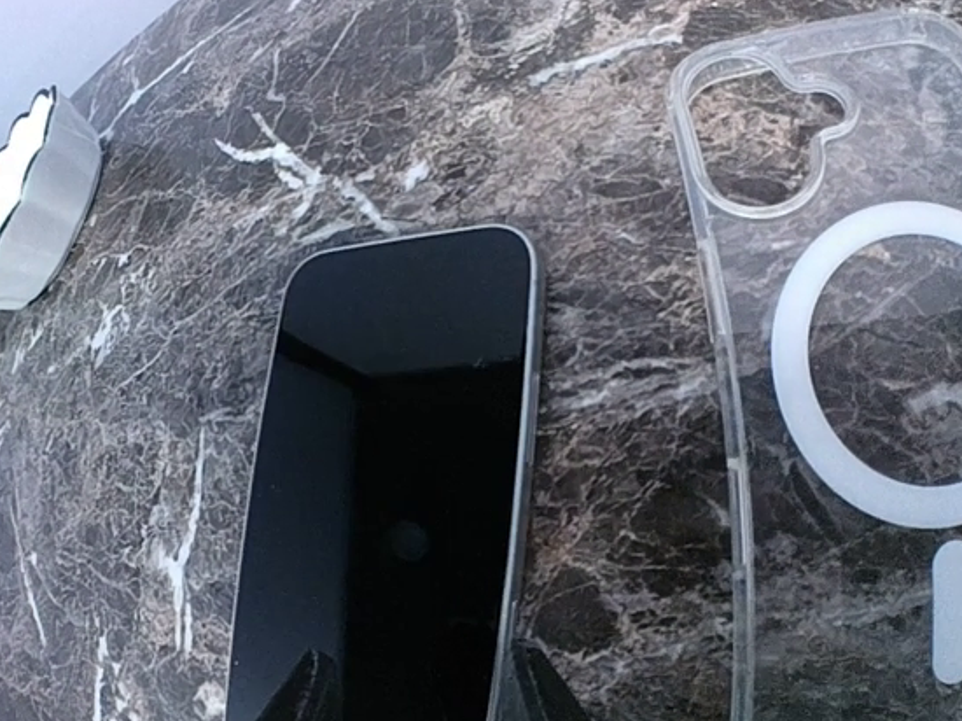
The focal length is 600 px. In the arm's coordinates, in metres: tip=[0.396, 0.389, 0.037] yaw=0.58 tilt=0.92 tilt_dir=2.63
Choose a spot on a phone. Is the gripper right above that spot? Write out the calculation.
Phone: at (383, 546)
Spot straight below the gripper: (469, 663)
Error right in the picture ≈ -0.020 m
Error up in the picture ≈ 0.024 m
Picture right, in the arm's axes = (cos(yaw), sin(yaw)) = (cos(0.58), sin(0.58)) = (0.836, 0.548)
Picture up, in the arm's axes = (-sin(yaw), cos(yaw)) = (-0.548, 0.836)
Move = error right · picture right + error up · picture up = -0.020 · (0.836, 0.548) + 0.024 · (-0.548, 0.836) = (-0.030, 0.009) m
Target = tip + move = (0.396, 0.389) + (-0.030, 0.009) = (0.366, 0.398) m
Distance to move = √((-0.030)² + 0.009²) = 0.031 m
Lined up (within 0.02 m)? 0.031 ≥ 0.02, so no
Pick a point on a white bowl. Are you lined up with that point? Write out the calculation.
White bowl: at (28, 212)
Spot straight below the gripper: (469, 663)
Error right in the picture ≈ -0.219 m
Error up in the picture ≈ 0.176 m
Picture right, in the arm's axes = (cos(yaw), sin(yaw)) = (cos(0.58), sin(0.58)) = (0.836, 0.548)
Picture up, in the arm's axes = (-sin(yaw), cos(yaw)) = (-0.548, 0.836)
Move = error right · picture right + error up · picture up = -0.219 · (0.836, 0.548) + 0.176 · (-0.548, 0.836) = (-0.280, 0.027) m
Target = tip + move = (0.396, 0.389) + (-0.280, 0.027) = (0.116, 0.416) m
Distance to move = √((-0.280)² + 0.027²) = 0.281 m
Lined up (within 0.02 m)? 0.281 ≥ 0.02, so no
